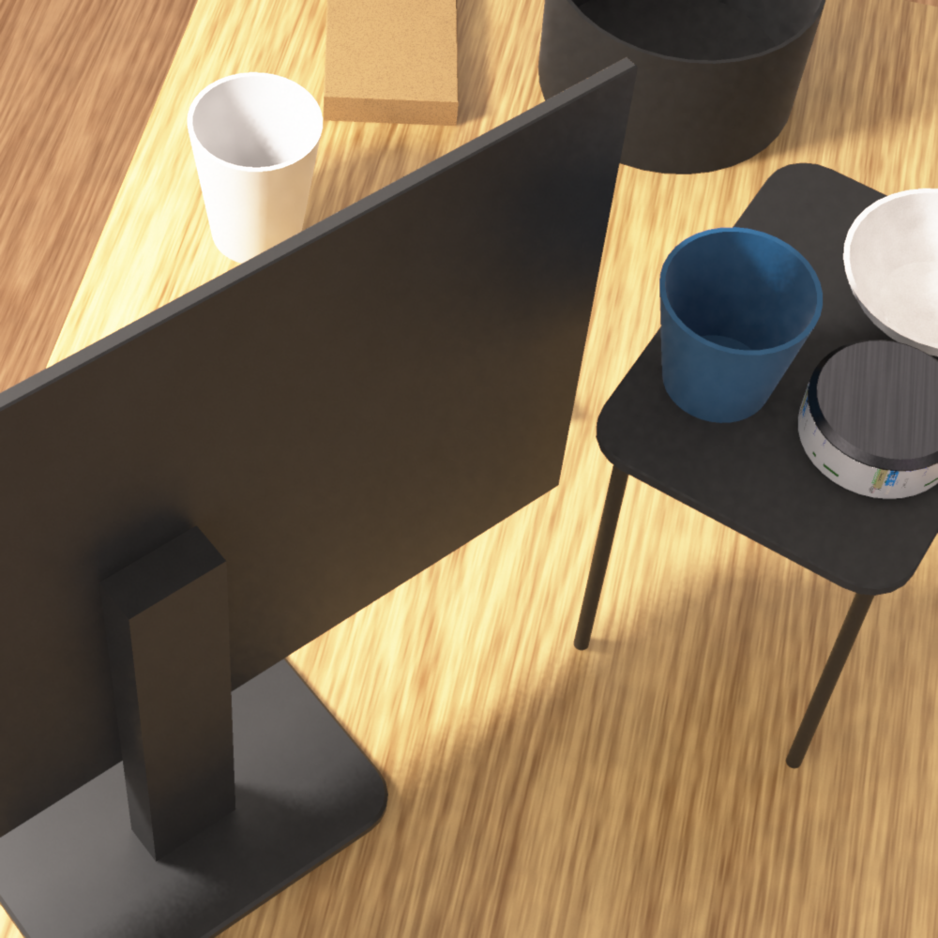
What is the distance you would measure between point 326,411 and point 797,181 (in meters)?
0.363

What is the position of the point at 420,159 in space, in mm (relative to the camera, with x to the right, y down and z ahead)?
(-35, -223, 1562)

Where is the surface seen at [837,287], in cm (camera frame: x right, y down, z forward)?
(20.7, -10.2, 121.4)

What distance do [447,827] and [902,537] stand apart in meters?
0.328

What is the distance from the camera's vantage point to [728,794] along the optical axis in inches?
50.80

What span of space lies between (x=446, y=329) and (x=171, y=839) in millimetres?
353

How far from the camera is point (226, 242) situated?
1481 millimetres

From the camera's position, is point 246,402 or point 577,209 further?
point 577,209

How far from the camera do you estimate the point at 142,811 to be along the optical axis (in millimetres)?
1192

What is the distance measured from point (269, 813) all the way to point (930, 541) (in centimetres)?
41.1

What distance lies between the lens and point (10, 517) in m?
0.932

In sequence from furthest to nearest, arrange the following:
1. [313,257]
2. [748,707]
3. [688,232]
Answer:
[688,232] > [748,707] > [313,257]

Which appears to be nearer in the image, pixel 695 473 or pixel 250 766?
pixel 695 473

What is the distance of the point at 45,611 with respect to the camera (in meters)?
1.007

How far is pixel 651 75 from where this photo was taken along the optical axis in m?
1.493

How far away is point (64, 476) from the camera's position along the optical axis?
0.936m

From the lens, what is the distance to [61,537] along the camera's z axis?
0.970 m
